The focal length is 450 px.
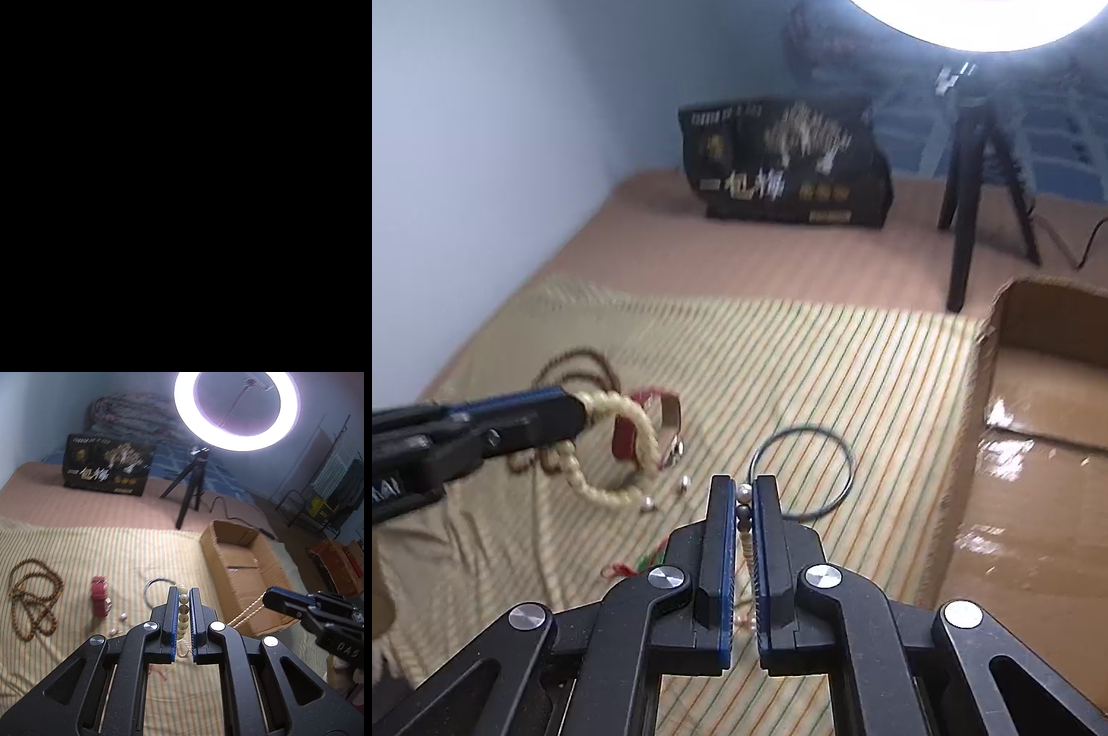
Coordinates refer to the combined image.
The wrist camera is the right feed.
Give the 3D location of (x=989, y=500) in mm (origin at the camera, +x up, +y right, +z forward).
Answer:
(-77, 146, 227)

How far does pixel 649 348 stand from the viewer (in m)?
0.406

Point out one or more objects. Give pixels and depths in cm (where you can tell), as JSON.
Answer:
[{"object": "pearl strand", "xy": [745, 515]}, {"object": "open cardboard box", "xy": [1080, 472], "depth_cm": 21.5}, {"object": "red-cord green pendant", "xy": [637, 569]}, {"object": "dark bangle", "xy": [803, 479]}]

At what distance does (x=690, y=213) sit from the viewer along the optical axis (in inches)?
22.98

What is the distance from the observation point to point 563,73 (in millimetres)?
534

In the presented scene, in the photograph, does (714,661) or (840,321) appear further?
(840,321)

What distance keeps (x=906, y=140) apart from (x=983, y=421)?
1.823 feet

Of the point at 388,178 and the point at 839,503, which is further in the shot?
the point at 388,178

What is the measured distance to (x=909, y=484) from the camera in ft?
0.839

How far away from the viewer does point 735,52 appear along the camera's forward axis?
0.821 metres

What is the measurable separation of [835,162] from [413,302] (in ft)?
1.724

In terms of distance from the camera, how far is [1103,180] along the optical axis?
44.6cm

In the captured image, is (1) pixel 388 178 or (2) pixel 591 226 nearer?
(1) pixel 388 178

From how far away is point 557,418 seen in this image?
0.155 metres

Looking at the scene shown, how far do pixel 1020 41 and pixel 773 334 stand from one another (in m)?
0.306

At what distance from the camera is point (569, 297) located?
1.661ft

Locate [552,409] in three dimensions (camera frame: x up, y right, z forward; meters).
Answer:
(-0.015, -0.069, 0.154)

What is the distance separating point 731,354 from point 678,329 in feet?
0.220
